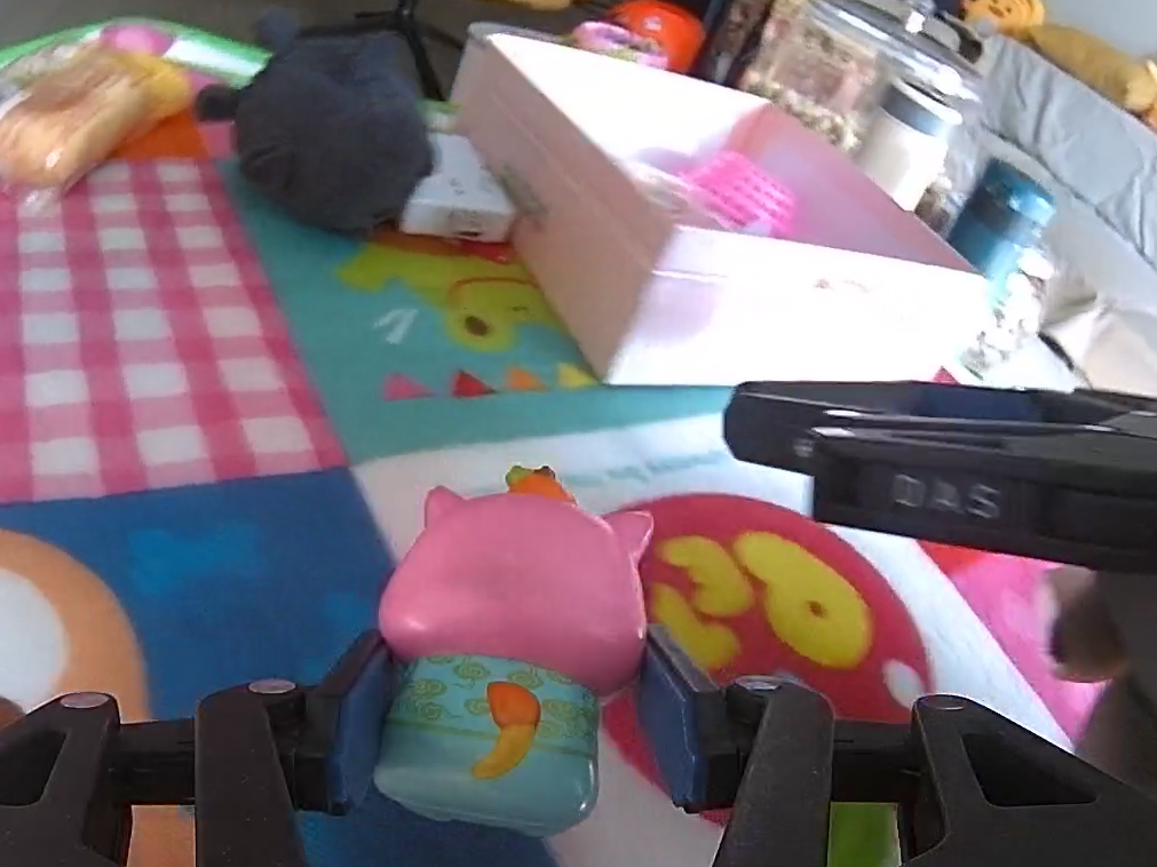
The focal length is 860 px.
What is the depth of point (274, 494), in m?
0.227
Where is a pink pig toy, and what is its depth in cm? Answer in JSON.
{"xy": [509, 612], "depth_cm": 13.1}
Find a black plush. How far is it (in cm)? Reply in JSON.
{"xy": [332, 132], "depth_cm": 29.6}
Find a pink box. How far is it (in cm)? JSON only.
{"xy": [860, 296], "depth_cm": 33.2}
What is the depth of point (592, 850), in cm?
17.6
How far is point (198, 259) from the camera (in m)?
0.298
